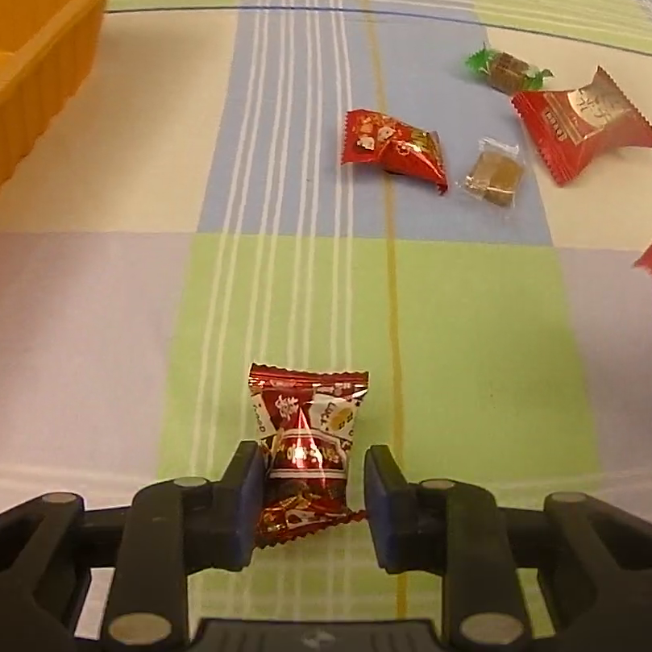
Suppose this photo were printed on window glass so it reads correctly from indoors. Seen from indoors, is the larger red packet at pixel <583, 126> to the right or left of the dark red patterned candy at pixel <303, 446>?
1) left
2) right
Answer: 2
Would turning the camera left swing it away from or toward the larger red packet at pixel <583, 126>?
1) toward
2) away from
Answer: 2
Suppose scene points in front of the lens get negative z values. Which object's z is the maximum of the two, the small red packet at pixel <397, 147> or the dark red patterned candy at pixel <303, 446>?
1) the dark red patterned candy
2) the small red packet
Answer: 1
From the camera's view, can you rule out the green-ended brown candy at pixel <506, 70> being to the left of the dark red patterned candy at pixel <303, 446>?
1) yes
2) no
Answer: 1
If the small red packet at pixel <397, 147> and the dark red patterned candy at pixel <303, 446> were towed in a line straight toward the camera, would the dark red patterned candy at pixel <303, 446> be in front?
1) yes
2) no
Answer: 1
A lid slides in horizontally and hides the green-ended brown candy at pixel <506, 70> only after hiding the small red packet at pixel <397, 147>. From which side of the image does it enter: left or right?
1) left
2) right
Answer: 1
